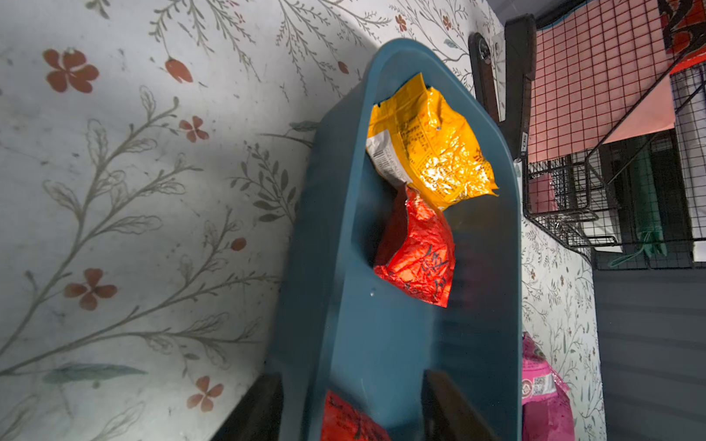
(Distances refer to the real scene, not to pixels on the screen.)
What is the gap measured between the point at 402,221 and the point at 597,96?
0.362 metres

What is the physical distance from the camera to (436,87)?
17.8cm

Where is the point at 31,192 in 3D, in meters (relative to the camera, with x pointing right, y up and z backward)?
(-0.111, 0.009, -0.099)

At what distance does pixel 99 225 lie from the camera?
0.110 m

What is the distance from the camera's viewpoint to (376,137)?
0.188m

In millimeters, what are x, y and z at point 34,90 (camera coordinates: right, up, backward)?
(-114, 43, -102)

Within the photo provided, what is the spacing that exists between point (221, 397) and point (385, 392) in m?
0.104

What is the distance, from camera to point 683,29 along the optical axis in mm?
328

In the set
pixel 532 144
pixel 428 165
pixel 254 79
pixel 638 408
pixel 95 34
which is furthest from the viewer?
pixel 638 408

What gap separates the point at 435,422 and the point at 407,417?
0.464 ft

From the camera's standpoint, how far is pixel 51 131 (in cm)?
10.4

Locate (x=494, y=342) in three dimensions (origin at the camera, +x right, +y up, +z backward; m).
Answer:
(0.092, -0.074, -0.193)

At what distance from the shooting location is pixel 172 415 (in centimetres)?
11.8

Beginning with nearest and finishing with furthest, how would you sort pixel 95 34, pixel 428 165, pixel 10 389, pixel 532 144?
1. pixel 10 389
2. pixel 95 34
3. pixel 428 165
4. pixel 532 144

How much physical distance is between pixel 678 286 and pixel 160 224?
0.827m

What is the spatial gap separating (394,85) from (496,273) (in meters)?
0.135

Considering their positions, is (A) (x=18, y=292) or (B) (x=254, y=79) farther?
(B) (x=254, y=79)

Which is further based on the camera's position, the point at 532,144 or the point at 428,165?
the point at 532,144

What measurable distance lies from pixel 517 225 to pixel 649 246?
0.482 m

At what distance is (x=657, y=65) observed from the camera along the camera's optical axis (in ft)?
1.096

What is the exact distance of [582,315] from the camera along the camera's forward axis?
0.525 metres

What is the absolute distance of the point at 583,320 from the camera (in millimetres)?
526

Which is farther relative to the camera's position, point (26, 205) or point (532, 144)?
point (532, 144)
